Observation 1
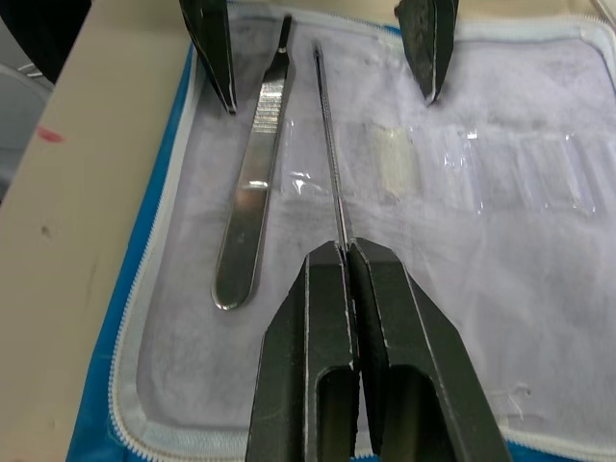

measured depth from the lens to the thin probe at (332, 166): 0.134 meters.
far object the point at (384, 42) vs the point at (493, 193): The point at (384, 42).
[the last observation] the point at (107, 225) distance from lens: 0.118 meters.
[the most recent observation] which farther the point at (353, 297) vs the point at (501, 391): The point at (501, 391).
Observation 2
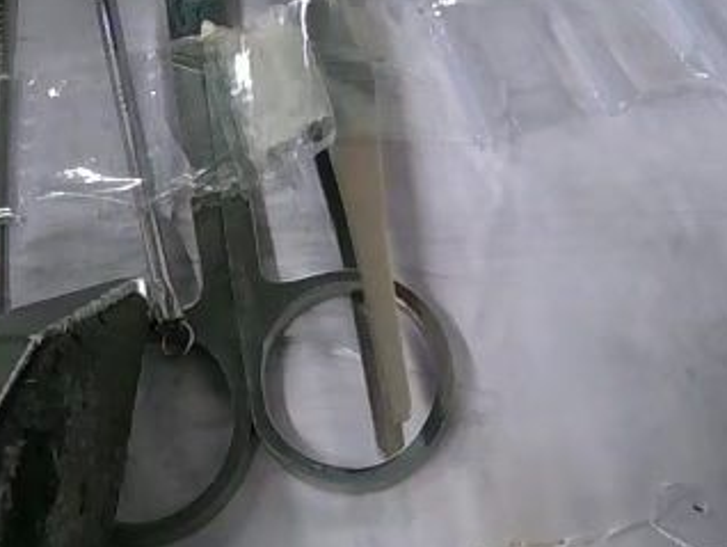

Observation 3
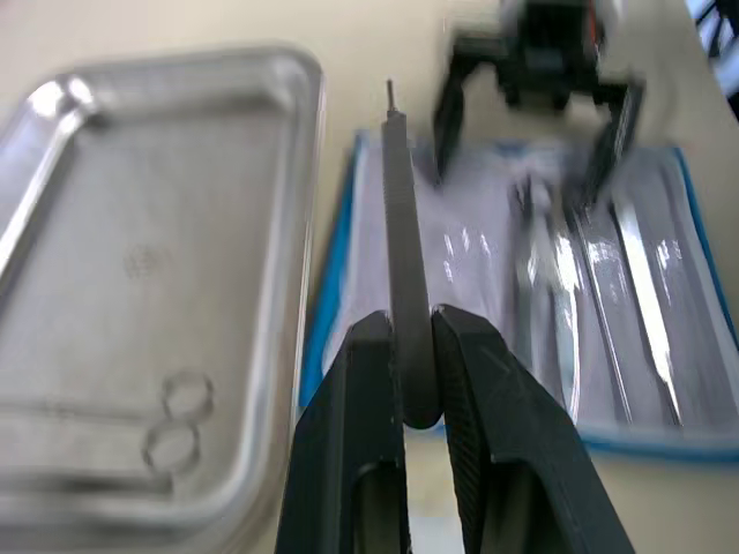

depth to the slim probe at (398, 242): 0.110 meters.
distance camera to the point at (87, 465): 0.196 meters.
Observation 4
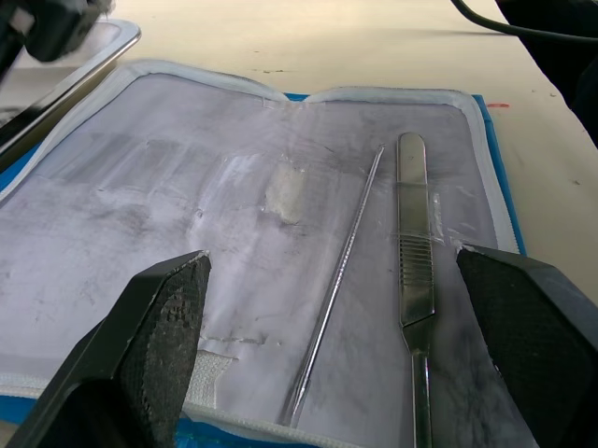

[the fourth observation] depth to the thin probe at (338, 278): 0.103 meters.
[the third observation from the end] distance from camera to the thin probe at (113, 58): 0.137 meters.
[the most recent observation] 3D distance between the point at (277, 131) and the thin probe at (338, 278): 0.087 meters.
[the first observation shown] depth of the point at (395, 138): 0.143 meters.
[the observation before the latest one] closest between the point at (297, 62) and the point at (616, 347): The point at (616, 347).
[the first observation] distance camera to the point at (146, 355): 0.103 meters.
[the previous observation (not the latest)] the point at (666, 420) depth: 0.169 meters.
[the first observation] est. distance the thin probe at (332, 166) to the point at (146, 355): 0.084 meters.
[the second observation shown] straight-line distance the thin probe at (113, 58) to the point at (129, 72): 0.005 meters.
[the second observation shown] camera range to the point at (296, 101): 0.128 meters.
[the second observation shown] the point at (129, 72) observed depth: 0.135 meters.
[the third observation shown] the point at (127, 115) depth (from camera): 0.322 meters.
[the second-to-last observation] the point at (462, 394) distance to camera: 0.069 meters.
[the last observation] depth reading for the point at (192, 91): 0.193 meters.
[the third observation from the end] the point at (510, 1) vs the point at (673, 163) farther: The point at (510, 1).
